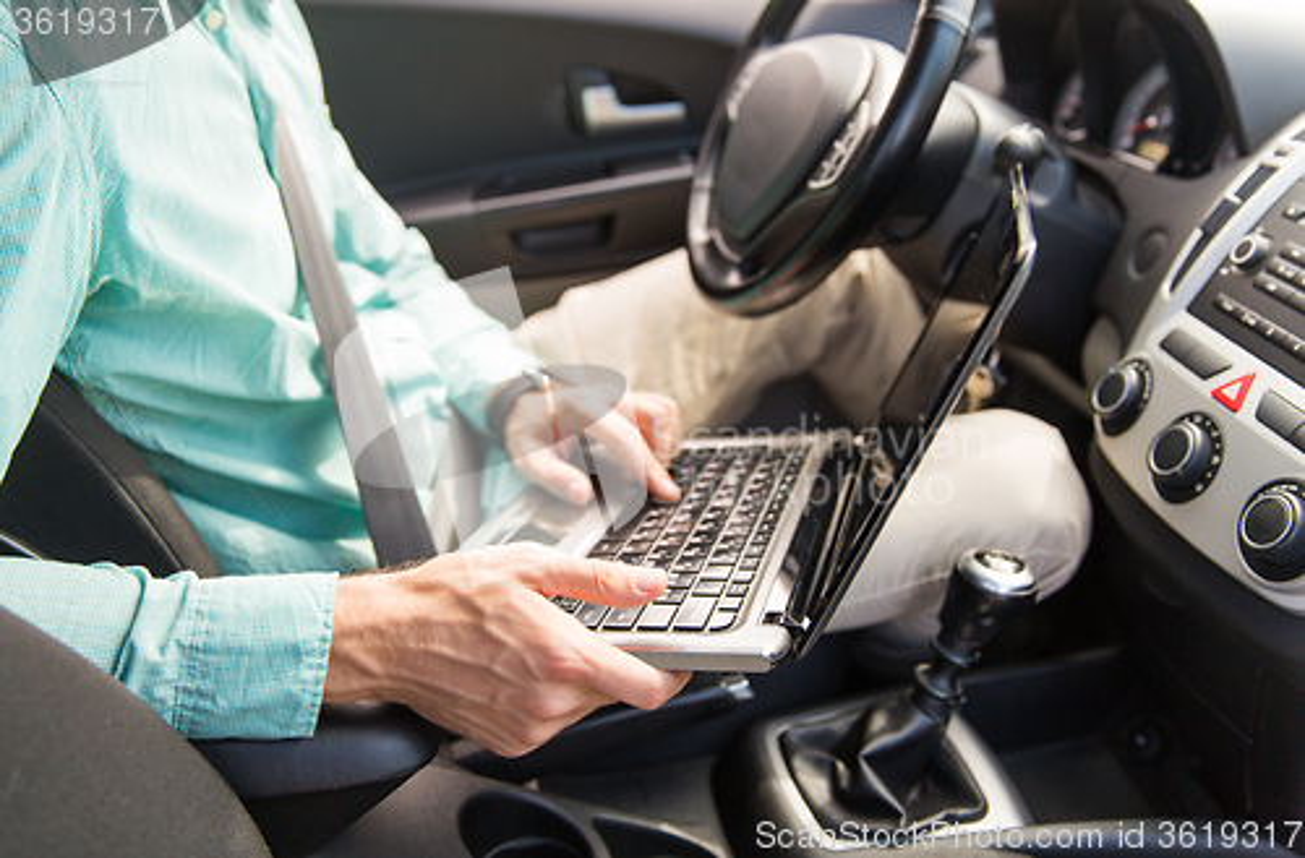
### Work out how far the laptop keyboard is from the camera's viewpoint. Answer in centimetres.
72 cm

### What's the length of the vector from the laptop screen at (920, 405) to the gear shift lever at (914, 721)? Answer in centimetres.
21 cm

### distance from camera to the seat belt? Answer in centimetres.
76 cm

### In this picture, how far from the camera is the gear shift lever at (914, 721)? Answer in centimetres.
76 cm

